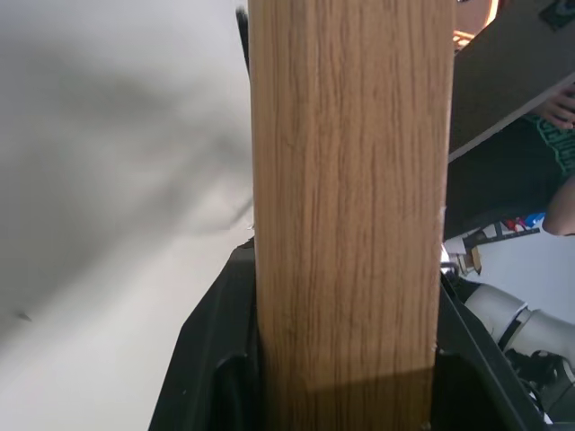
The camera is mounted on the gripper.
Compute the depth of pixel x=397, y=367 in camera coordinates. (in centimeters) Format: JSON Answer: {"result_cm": 6.1}
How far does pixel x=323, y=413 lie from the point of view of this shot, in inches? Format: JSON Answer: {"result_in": 2.4}
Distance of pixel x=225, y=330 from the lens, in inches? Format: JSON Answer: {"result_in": 2.5}
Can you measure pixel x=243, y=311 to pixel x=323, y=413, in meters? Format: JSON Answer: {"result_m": 0.023}
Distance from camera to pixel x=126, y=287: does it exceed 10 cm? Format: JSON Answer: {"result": true}
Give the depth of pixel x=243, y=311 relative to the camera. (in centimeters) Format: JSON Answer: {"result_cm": 6.8}
